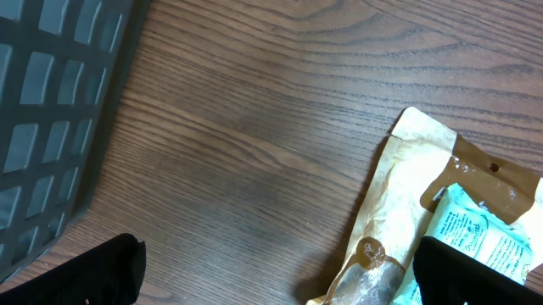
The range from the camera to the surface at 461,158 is 199 mm.
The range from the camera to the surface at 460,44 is 202 mm.
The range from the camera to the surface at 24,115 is 132 mm.
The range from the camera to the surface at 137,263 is 92 mm.
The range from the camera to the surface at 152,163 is 236 mm.
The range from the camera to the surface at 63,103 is 154 mm.
